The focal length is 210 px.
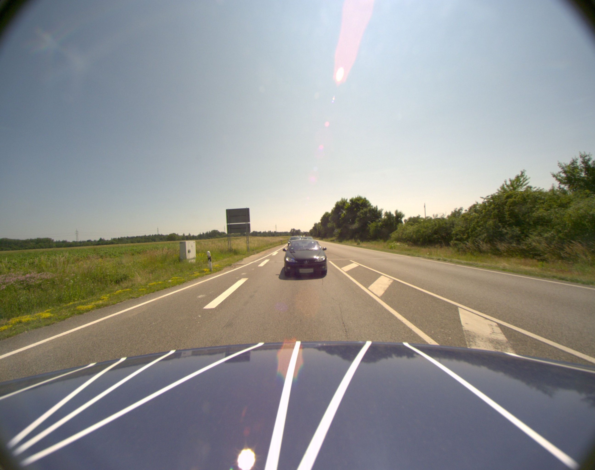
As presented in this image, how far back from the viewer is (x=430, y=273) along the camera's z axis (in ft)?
27.3

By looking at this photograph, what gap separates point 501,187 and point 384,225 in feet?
44.3

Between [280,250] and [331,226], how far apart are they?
47.9 meters

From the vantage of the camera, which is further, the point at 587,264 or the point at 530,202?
the point at 530,202

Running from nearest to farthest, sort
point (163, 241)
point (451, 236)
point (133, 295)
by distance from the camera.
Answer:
point (133, 295) < point (451, 236) < point (163, 241)

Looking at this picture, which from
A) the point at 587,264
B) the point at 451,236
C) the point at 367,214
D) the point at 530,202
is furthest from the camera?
the point at 367,214

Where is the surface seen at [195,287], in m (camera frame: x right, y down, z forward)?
(-3.62, 1.75, 7.31)

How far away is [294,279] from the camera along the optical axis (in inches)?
310

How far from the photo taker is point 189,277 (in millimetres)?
8949

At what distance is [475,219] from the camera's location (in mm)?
15322

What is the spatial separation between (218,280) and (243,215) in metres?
12.8

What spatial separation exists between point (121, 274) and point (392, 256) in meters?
15.2

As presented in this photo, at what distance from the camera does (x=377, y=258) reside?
44.9ft

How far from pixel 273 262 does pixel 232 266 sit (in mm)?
2548

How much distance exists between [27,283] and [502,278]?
16.2m

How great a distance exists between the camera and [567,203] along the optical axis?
1235 cm

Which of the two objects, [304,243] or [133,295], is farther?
[304,243]

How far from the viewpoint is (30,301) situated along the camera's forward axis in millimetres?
5365

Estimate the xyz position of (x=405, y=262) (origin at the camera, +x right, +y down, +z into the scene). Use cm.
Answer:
(596, 140, 1161)

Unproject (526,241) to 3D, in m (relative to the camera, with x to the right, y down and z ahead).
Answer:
(12.82, 0.21, 11.73)

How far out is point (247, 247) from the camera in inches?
950

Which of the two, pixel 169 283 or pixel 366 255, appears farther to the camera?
pixel 366 255

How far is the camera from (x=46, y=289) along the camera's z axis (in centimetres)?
664
